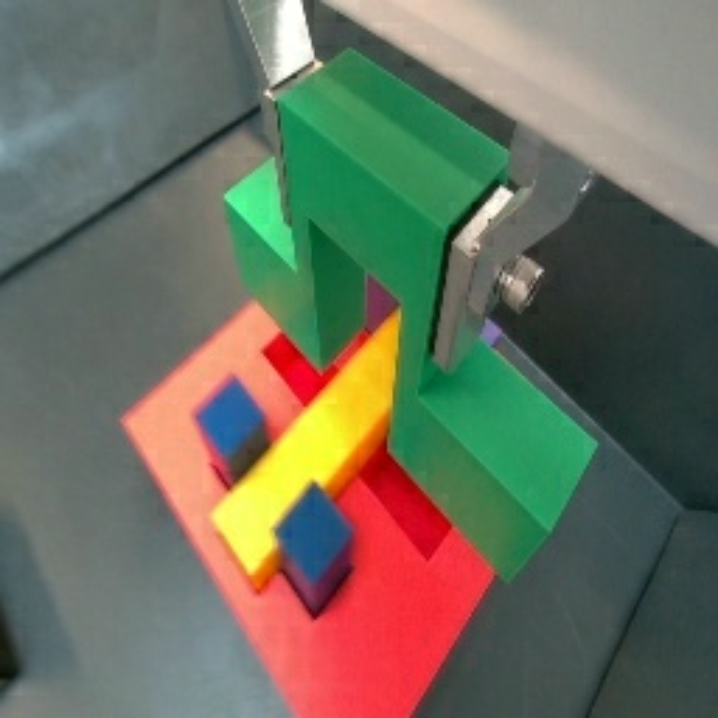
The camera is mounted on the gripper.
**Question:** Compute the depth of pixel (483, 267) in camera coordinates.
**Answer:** Close to 10.3cm.

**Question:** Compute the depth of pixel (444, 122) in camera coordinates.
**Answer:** Close to 11.8cm.

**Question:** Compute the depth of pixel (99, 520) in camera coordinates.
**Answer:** Close to 32.9cm.

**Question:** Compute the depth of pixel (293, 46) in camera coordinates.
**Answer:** Close to 13.3cm.

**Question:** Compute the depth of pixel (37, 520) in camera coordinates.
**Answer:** Close to 32.7cm.

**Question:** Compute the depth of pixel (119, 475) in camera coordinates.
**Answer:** Close to 34.4cm.

